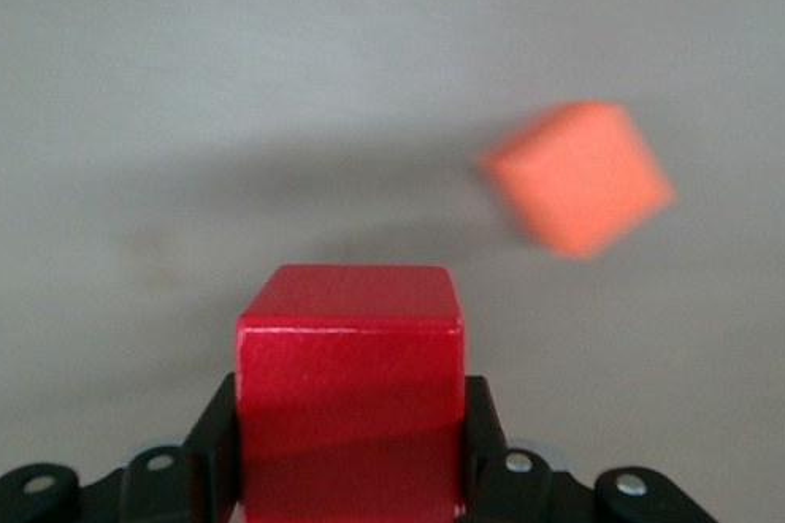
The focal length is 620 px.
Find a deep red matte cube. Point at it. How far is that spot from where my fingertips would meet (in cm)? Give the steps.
Where the fingertips would meet: pixel (354, 407), depth: about 16.4 cm
Deep red matte cube: pixel (351, 404), depth: about 13.7 cm
Ahead = object depth - fingertip depth = 13.7 - 16.4 = -2.7 cm
Right of the fingertips: about 0.1 cm
Down from the fingertips: about -1.1 cm
Distance = sqrt(ahead^2 + right^2 + down^2) = sqrt((-2.7)^2 + 0.1^2 + (-1.1)^2) = 2.9 cm
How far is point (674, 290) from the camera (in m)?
0.319
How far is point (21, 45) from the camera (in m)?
0.270
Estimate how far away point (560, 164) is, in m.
0.257
